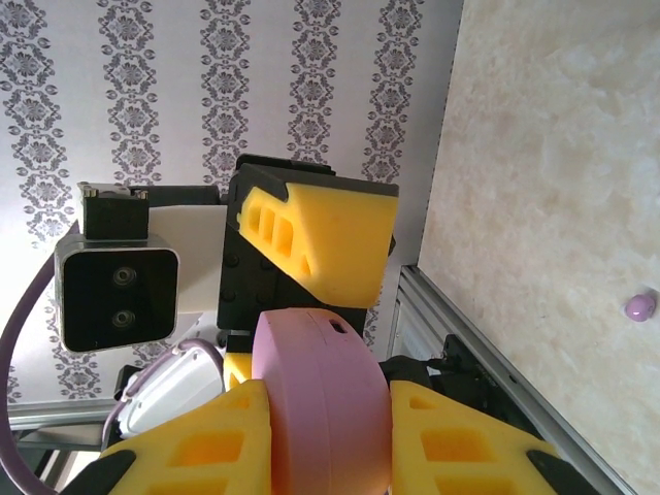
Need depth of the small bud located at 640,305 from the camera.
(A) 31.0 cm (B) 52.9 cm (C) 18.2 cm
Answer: (A) 31.0 cm
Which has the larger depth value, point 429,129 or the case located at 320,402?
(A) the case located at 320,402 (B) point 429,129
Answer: (B) point 429,129
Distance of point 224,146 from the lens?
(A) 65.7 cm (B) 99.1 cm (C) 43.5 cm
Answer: (A) 65.7 cm
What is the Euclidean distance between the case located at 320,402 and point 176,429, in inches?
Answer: 1.0 in
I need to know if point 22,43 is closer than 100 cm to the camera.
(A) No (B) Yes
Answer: (B) Yes
